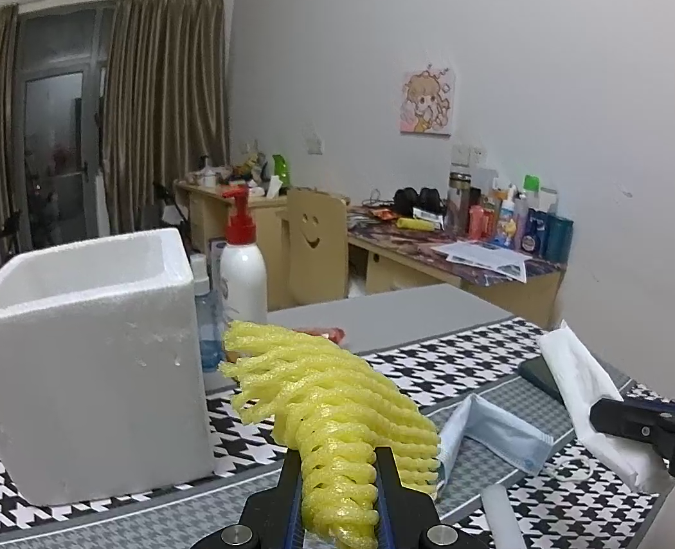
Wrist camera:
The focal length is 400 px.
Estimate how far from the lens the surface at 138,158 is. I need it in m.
Approximately 3.211 meters
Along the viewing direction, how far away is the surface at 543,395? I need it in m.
Approximately 0.406 meters
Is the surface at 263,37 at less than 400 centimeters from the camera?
Yes
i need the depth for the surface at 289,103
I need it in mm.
Approximately 2579 millimeters
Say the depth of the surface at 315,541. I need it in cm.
Approximately 21.9 centimeters
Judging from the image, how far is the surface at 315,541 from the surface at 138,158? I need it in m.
Approximately 3.718 meters
